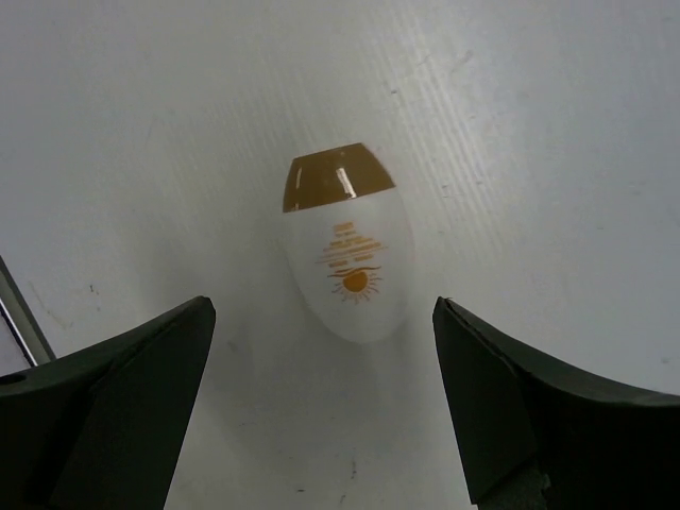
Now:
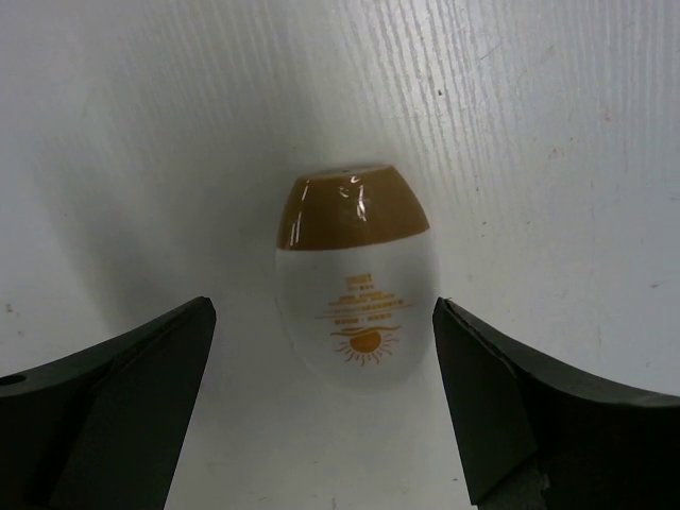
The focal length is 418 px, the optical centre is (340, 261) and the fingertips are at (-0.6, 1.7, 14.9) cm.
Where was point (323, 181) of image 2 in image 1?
[311, 158]
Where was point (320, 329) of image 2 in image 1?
[319, 273]
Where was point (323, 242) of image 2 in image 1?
[314, 201]
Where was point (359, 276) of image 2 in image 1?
[343, 224]
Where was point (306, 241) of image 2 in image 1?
[301, 203]
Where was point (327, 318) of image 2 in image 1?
[323, 262]
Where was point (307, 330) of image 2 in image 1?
[310, 277]
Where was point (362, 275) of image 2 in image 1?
[345, 223]
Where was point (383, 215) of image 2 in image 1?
[357, 176]
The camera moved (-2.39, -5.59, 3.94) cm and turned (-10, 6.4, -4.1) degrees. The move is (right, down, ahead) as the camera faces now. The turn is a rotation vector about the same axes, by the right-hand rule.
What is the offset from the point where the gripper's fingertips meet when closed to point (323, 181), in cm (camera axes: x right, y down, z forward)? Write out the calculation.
Match in image 1: (311, 158)
Lens distortion: small
With the camera's turn undone = (311, 158) rotated by (10, -6.4, 4.1) degrees = (271, 70)
Shift in y = 70 - 181 = -111 px
Pixels from centre = 70 - 261 = -191 px
Depth = (focal length * move down - pixels from centre * move ahead) / shift = (418 * (-5.59) - (-191) * 3.94) / (-111) = (-2336.62 - (-752.54)) / (-111) = -1584.08 / (-111) = 14.3 cm
Right of the camera = (x - centre x) * depth / focal length = (323 - 340) * 14.3 / 418 = -0.6 cm
Down from the camera = (y - centre y) * depth / focal length = (181 - 261) * 14.3 / 418 = -2.7 cm
Offset = (right, down, depth) - fingertips = (-0.6, -2.7, 14.3) - (-0.6, 1.7, 14.9) = (0.0, -4.4, -0.6) cm
Is that point where the fingertips would close? no
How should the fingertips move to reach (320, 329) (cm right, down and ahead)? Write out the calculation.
Match in image 1: (319, 273)
Lens distortion: small
With the camera's turn undone = (319, 273) rotated by (10, -6.4, 4.1) degrees = (273, 196)
Shift in y = 196 - 329 = -133 px
Pixels from centre = 196 - 261 = -65 px
Depth = (focal length * move down - pixels from centre * move ahead) / shift = (418 * (-5.59) - (-65) * 3.94) / (-133) = (-2336.62 - (-256.1)) / (-133) = -2080.52 / (-133) = 15.6 cm
Right of the camera = (x - centre x) * depth / focal length = (320 - 340) * 15.6 / 418 = -0.7 cm
Down from the camera = (y - centre y) * depth / focal length = (329 - 261) * 15.6 / 418 = 2.5 cm
Offset = (right, down, depth) - fingertips = (-0.7, 2.5, 15.6) - (-0.6, 1.7, 14.9) = (-0.1, 0.8, 0.7) cm
Is that point where the fingertips would close? maybe
